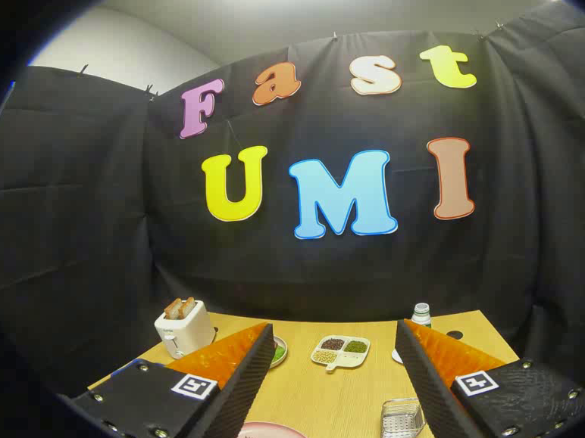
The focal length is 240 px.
Of the white toaster near x=184, y=327 and the table near x=339, y=399, the camera is farther from the white toaster.
Between the small bottle near x=421, y=315 and the spot at x=433, y=221, the nearer to the camera turns out to be the small bottle near x=421, y=315.
Between the spot at x=422, y=82 and the spot at x=466, y=340, the one lying at greater depth is the spot at x=422, y=82.
In this image, the depth of the spot at x=451, y=324 is roughly 23.7 inches.
The spot at x=446, y=153 appears at a camera distance of 25.2 inches.
The spot at x=433, y=221 lies at a distance from the small bottle near x=421, y=315 of about 14.1 inches.
